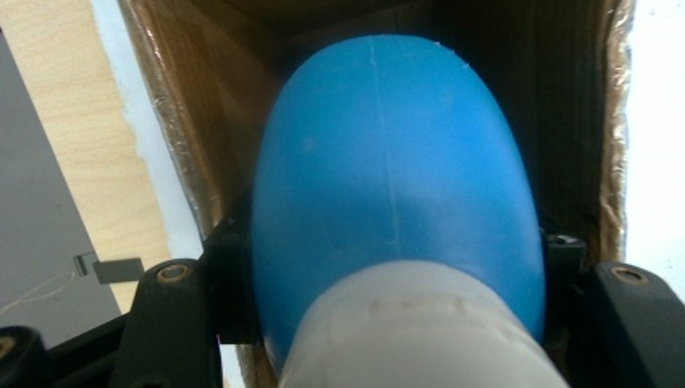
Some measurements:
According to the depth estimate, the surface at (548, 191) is 0.08 m from the camera.
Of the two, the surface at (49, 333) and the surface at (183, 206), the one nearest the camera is the surface at (183, 206).
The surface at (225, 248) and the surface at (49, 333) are 1.52 m apart.
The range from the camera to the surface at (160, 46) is 0.08 m.
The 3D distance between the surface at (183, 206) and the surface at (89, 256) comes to 0.14 m.
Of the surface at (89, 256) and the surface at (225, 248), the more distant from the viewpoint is the surface at (89, 256).
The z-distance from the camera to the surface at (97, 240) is 0.30 m.
